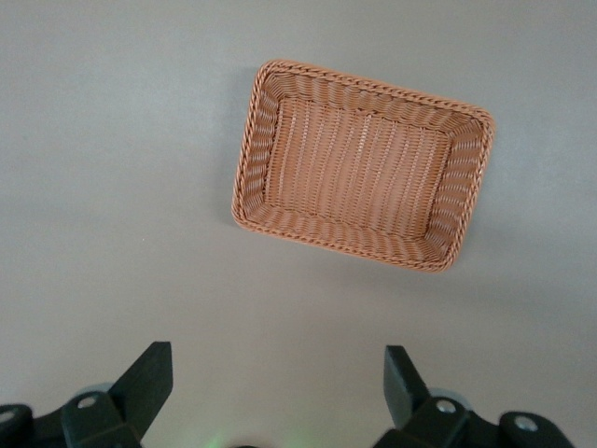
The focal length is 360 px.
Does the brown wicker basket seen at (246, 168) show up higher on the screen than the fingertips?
Yes.
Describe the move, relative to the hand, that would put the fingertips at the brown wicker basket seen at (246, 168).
7 cm left, then 12 cm up, then 37 cm forward.
